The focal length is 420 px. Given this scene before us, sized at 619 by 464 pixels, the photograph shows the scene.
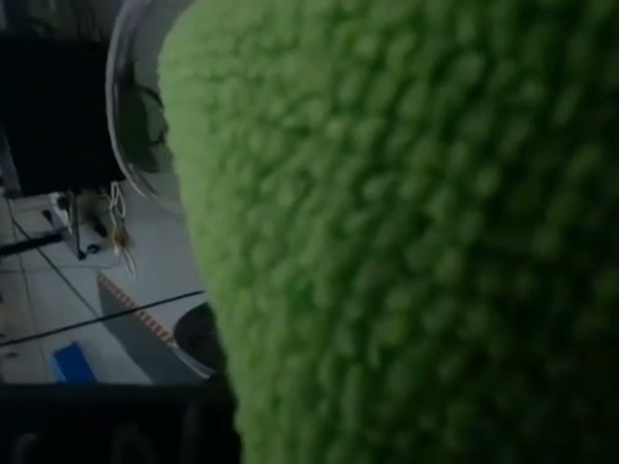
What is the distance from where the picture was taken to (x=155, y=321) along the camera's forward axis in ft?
8.16

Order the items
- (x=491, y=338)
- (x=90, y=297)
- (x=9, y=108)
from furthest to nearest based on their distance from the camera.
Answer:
(x=90, y=297)
(x=9, y=108)
(x=491, y=338)

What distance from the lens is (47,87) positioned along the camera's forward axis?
5.107 feet

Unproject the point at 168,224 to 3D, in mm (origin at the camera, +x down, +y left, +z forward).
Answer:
(-32, 653, 1966)

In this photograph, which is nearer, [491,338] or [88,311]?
[491,338]

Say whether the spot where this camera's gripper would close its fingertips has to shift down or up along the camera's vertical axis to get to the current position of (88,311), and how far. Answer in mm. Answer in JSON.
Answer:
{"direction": "down", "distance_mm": 559}

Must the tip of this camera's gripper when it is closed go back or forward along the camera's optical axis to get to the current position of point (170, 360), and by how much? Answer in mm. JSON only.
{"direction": "forward", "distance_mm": 2419}

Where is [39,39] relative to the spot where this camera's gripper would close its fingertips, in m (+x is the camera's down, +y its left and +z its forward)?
(-0.719, 0.993, 1.439)

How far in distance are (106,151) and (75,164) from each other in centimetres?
12.5

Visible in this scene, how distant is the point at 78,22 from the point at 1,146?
831mm

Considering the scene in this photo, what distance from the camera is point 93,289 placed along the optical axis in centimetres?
283.8

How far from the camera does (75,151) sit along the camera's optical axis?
63.24 inches

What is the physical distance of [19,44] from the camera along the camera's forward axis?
1.52 metres

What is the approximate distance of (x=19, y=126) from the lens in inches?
59.55

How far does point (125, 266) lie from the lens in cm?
240.3

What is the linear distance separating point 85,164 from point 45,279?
2343mm

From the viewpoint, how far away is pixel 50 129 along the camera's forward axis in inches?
61.21

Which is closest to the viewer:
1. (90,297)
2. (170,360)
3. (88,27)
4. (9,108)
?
(9,108)

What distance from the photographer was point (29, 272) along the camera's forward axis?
372.0cm

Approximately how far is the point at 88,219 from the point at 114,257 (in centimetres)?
28.9

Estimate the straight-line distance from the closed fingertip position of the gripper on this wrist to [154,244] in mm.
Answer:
2151

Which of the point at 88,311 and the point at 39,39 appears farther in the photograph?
the point at 88,311

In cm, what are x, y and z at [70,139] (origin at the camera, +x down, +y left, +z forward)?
(-34.4, 89.3, 159.2)

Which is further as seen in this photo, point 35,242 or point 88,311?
point 88,311

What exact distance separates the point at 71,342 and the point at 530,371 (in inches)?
169.69

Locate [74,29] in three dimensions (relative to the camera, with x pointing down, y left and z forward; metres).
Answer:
(-0.962, 1.113, 2.017)

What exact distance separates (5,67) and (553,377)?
6.270 ft
